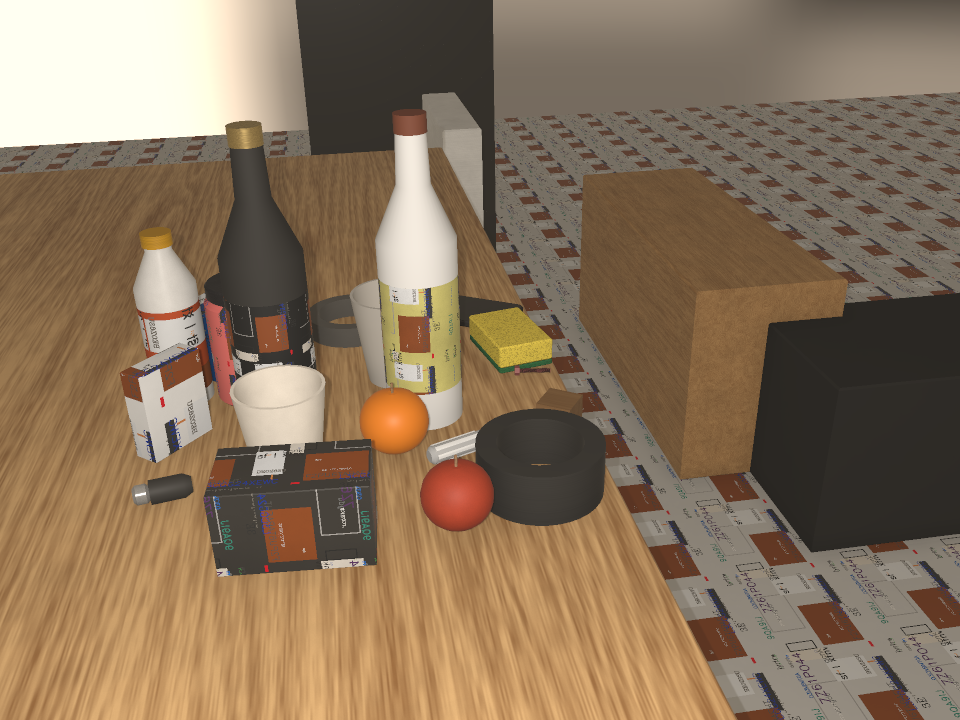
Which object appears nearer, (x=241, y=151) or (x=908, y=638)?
(x=241, y=151)

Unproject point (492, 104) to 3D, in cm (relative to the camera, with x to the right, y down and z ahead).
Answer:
(3.7, -76.3, 280.6)

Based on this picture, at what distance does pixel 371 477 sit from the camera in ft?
2.428

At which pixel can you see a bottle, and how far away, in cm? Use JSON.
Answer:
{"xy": [419, 280], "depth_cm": 85.3}

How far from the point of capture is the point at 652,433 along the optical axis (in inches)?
89.16

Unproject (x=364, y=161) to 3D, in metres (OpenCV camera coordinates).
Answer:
(-0.226, -0.388, 1.837)

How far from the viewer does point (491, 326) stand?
1064 mm

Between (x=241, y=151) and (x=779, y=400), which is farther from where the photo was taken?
(x=779, y=400)

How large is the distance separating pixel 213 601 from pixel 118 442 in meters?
0.277

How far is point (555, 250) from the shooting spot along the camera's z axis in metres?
3.435

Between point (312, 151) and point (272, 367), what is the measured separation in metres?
2.055

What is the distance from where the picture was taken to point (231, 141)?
2.582 feet

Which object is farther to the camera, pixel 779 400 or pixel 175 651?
pixel 779 400

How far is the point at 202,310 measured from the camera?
1.001 meters

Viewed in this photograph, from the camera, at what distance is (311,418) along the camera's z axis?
804 millimetres

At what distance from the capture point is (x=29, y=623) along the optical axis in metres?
0.691

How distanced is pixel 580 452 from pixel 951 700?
1107 millimetres

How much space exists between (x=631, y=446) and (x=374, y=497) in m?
1.533
